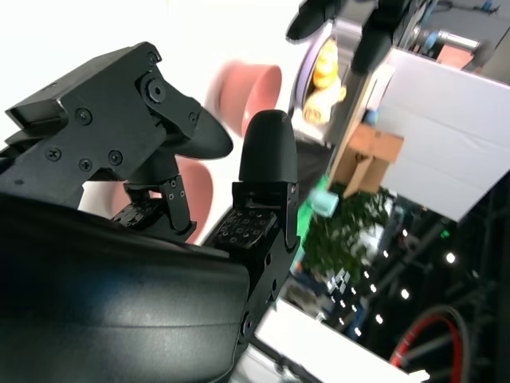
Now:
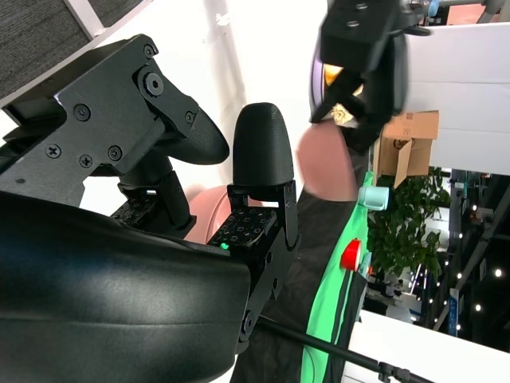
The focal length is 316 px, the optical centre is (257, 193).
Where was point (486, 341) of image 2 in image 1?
[376, 348]
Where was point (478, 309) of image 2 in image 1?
[379, 321]
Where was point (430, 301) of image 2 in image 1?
[343, 305]
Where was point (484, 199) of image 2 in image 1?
[414, 227]
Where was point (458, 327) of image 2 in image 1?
[359, 333]
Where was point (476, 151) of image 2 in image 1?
[422, 184]
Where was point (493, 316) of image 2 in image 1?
[388, 328]
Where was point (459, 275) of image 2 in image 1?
[373, 288]
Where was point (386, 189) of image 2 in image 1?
[336, 197]
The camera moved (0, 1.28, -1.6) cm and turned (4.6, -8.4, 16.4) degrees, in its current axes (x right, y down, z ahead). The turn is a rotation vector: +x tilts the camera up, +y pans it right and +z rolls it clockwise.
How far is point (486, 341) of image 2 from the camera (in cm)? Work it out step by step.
In image 1: (376, 348)
Lens distortion: small
With the camera's turn undone = (376, 348) rotated by (-4.6, 8.4, -16.4) degrees = (488, 342)
Shift in x = 488 − 486 = 2 px, too small to triangulate
Estimated depth ≈ 484.3 cm
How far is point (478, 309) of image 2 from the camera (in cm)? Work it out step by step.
In image 1: (379, 321)
Lens distortion: small
With the camera's turn undone = (379, 321) rotated by (-4.6, 8.4, -16.4) degrees = (481, 311)
Shift in x = 481 − 478 = 3 px, too small to triangulate
Estimated depth ≈ 507.7 cm
